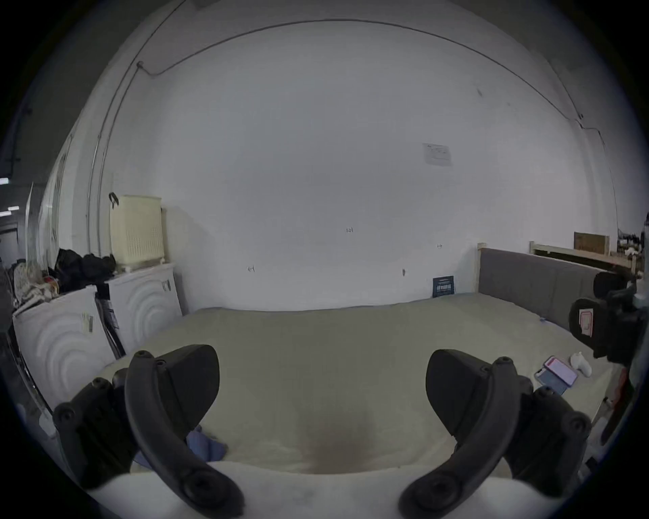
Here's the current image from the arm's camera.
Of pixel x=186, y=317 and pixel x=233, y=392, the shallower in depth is pixel x=233, y=392.
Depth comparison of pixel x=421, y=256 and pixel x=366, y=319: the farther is pixel x=421, y=256.
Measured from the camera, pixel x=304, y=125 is 104.0cm away.
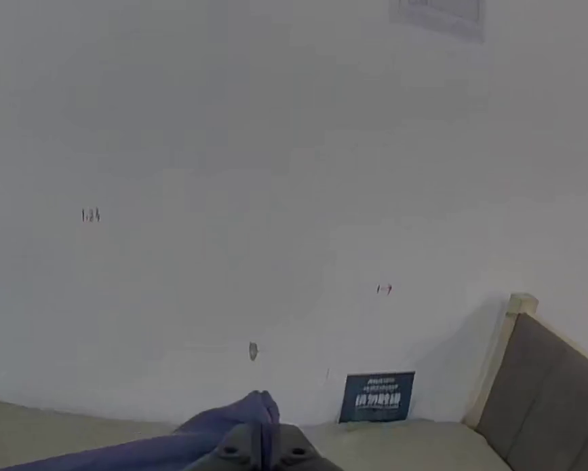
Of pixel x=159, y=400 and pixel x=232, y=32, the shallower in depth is pixel x=232, y=32.
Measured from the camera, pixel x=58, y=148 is 63.6cm away.
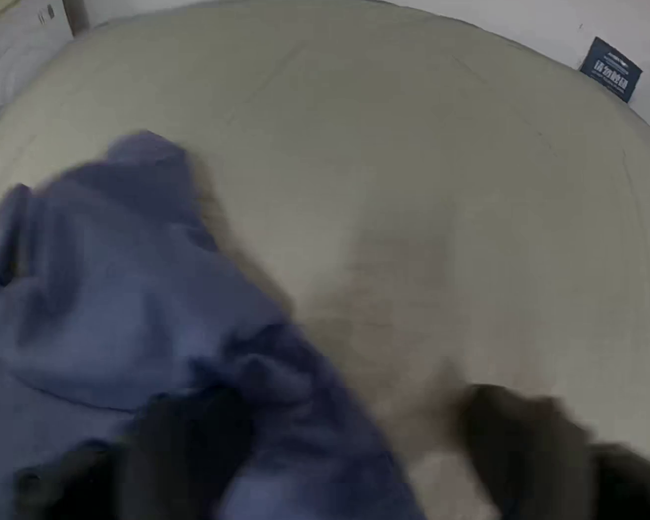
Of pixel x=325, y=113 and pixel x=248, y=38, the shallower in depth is pixel x=325, y=113.
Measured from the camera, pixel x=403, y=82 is 23.1cm away.
